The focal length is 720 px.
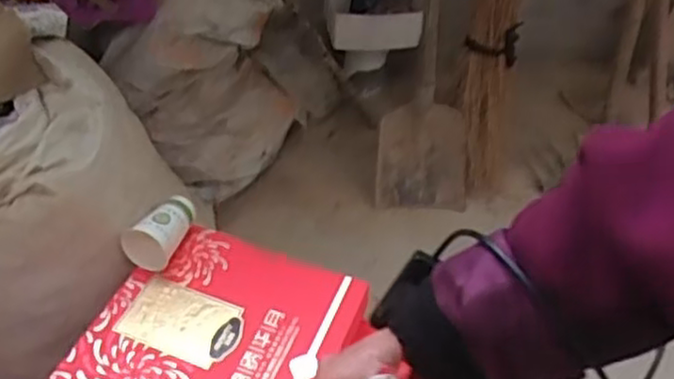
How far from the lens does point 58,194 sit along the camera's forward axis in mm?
1002

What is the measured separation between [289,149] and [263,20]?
1.177ft

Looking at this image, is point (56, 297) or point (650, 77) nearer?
point (56, 297)

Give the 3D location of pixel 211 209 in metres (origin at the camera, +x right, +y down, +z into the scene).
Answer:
(-0.283, 0.046, 1.628)

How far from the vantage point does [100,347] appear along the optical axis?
40.34 inches

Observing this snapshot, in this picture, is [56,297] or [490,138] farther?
[490,138]

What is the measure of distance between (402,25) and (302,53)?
25.6cm

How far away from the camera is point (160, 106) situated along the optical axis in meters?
1.450

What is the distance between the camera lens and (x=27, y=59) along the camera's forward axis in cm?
112.8

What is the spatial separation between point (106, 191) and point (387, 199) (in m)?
0.909

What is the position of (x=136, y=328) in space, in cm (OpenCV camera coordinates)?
(-29.3, 20.2, 105.2)

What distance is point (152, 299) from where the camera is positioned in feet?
3.581

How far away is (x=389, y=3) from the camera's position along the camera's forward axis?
1.922m

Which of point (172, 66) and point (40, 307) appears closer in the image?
point (40, 307)

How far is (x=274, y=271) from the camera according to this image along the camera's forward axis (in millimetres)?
1160

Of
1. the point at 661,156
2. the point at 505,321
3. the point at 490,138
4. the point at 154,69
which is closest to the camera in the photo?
the point at 661,156

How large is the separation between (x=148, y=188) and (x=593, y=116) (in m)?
1.468

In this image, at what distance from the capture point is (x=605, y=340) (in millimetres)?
439

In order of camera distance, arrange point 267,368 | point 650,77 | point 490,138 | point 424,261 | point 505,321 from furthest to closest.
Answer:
point 650,77, point 490,138, point 267,368, point 424,261, point 505,321

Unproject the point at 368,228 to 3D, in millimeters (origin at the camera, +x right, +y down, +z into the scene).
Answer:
(80, 99, 1822)

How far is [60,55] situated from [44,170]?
0.230 metres

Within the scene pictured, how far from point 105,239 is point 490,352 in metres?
0.779

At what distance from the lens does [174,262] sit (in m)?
1.136
